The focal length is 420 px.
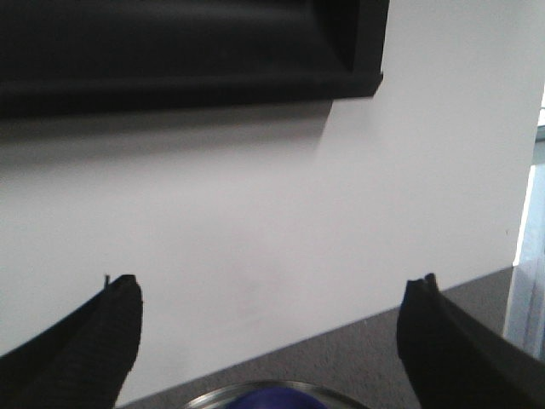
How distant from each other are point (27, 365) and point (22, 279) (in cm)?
34.7

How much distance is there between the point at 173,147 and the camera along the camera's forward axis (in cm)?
40.2

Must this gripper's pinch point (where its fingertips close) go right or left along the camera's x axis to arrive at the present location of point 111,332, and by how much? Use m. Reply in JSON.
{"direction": "left", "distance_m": 0.036}

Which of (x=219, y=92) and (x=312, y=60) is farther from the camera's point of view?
(x=312, y=60)

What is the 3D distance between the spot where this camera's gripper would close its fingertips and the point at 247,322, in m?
0.387

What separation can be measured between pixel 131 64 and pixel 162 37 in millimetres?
36

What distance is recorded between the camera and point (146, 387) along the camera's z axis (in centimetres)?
44.6

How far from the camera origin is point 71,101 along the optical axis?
29.6 centimetres

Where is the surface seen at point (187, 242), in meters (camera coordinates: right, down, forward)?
(-0.087, 0.056, 0.427)

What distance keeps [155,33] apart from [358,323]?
1.390 ft

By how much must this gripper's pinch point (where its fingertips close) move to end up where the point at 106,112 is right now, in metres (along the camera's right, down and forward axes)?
(-0.122, -0.089, 0.194)

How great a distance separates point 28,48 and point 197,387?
0.360 m

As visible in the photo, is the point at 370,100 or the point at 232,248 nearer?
the point at 232,248

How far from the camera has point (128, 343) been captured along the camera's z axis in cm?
10.5

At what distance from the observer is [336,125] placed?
0.483 m

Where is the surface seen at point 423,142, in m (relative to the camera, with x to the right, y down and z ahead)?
(0.195, -0.058, 0.545)

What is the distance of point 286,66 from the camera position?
15.09 inches

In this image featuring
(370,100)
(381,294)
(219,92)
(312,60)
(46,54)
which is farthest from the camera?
(381,294)

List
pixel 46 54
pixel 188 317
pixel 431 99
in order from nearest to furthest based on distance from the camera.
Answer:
pixel 46 54 → pixel 188 317 → pixel 431 99

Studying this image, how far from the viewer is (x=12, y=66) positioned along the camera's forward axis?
286 millimetres

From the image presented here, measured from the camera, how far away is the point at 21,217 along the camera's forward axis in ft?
1.164

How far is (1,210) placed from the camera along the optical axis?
347mm

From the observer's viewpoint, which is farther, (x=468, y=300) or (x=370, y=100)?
(x=468, y=300)

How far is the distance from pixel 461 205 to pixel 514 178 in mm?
114

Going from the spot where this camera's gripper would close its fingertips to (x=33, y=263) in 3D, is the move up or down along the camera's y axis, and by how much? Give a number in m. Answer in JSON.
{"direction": "down", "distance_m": 0.033}

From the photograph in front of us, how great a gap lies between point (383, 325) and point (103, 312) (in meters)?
0.515

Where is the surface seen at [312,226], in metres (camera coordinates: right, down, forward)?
(0.047, 0.046, 0.495)
